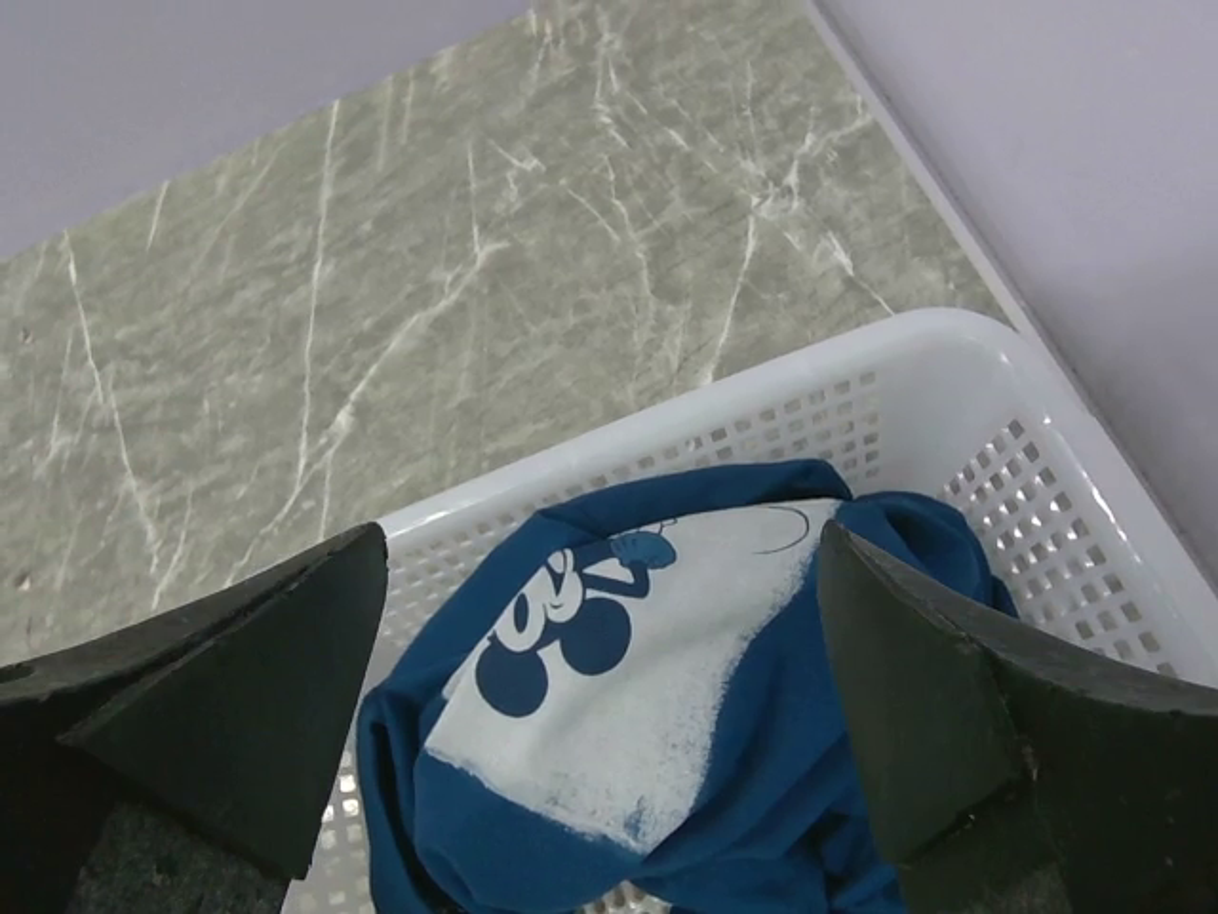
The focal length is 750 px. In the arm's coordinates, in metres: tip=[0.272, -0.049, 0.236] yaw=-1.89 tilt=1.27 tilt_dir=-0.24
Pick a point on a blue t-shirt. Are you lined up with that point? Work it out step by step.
Blue t-shirt: pixel (467, 838)
Spot straight below the gripper: (697, 634)
Error right in the picture ≈ -0.085 m
Error up in the picture ≈ -0.066 m
Picture right, in the arm's axes = (cos(yaw), sin(yaw)) = (cos(-1.89), sin(-1.89)) = (-0.314, -0.949)
Picture up, in the arm's axes = (-sin(yaw), cos(yaw)) = (0.949, -0.314)
Move = error right * picture right + error up * picture up = -0.085 * (-0.314, -0.949) + (-0.066) * (0.949, -0.314) = (-0.036, 0.101) m
New position = tip + move = (0.272, -0.049) + (-0.036, 0.101) = (0.236, 0.052) m
Distance to move = sqrt((-0.036)^2 + 0.101^2) = 0.107 m
Lined up (within 0.02 m)? 0.107 >= 0.02, so no
